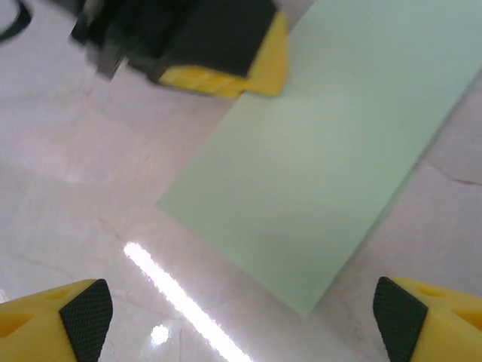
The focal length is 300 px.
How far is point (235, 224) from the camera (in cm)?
17.0
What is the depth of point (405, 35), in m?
0.169
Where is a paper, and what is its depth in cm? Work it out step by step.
Location: (324, 166)
Endpoints: (289, 79), (409, 171)
Size in pixels = √((409 - 289)² + (171 - 79)²) = 151 px
Real size ≈ 8.6 cm
Distance from the camera = focal length × real size / size in pixels = 300 × 8.6 / 151 = 17.1 cm
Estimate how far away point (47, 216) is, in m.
0.206
